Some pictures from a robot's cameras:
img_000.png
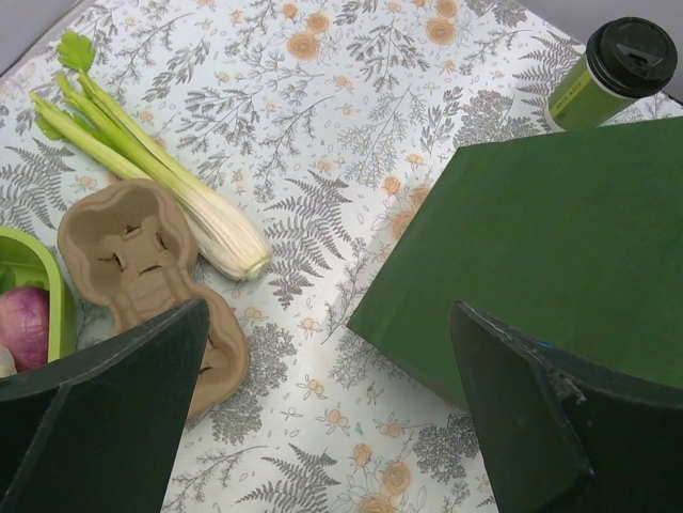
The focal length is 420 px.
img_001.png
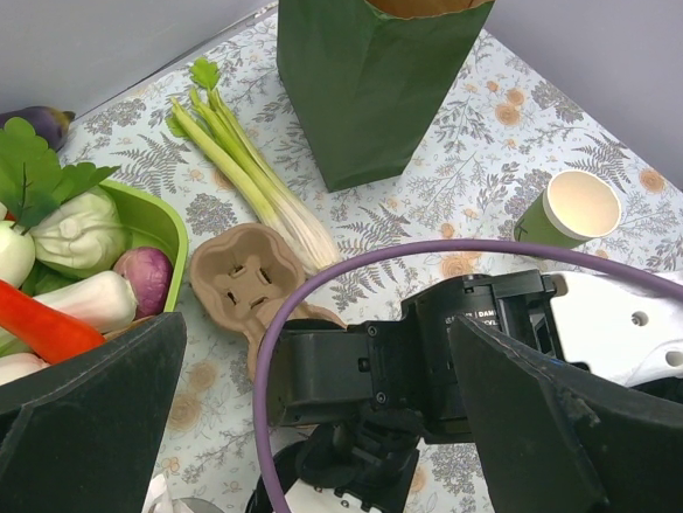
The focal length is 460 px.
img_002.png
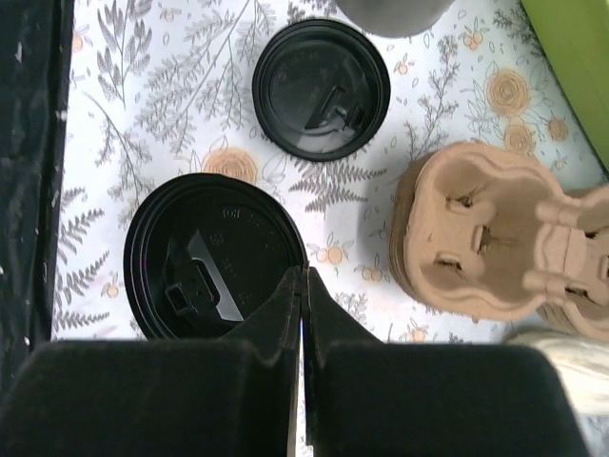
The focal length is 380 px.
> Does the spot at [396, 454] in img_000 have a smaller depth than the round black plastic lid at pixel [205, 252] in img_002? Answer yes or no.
no
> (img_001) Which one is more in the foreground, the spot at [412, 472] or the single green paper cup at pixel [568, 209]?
the spot at [412, 472]
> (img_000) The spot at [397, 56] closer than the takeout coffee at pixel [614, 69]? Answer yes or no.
no
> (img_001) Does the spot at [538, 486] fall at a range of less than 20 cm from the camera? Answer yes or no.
yes
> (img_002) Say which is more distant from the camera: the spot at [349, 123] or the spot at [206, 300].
the spot at [349, 123]
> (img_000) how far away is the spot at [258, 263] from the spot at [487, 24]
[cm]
44.9 cm
